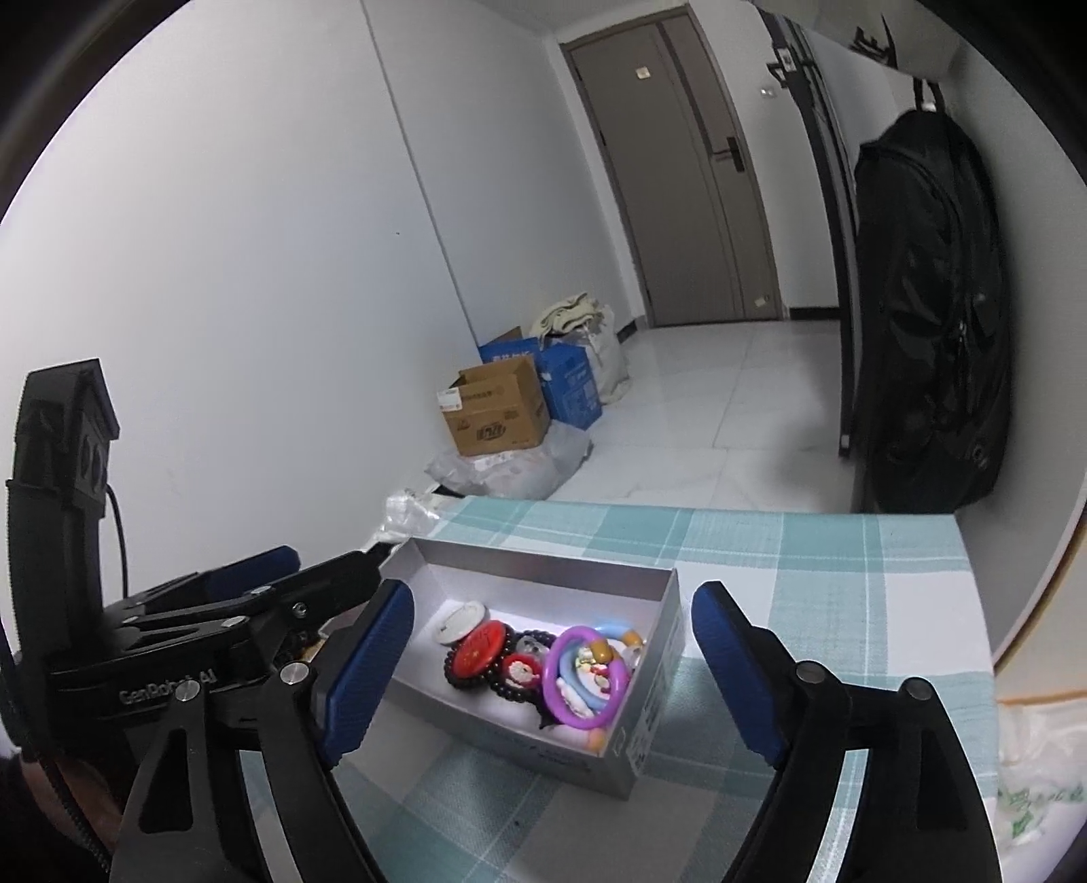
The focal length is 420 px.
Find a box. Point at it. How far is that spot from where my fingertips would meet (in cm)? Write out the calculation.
Where the fingertips would meet: at (557, 587), depth ≈ 12.9 cm
Box: at (496, 409), depth ≈ 112.2 cm
Forward = object depth − fingertip depth = 112.2 − 12.9 = 99.3 cm
Right of the fingertips ≈ -15.8 cm
Down from the fingertips ≈ -20.6 cm
Straight-line distance = √(forward² + right² + down²) = √(99.3² + (-15.8)² + (-20.6)²) = 102.6 cm
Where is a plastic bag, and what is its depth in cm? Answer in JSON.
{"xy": [534, 473], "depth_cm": 110.3}
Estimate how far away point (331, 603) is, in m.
0.115
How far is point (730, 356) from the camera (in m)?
1.687
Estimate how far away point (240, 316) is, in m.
0.702
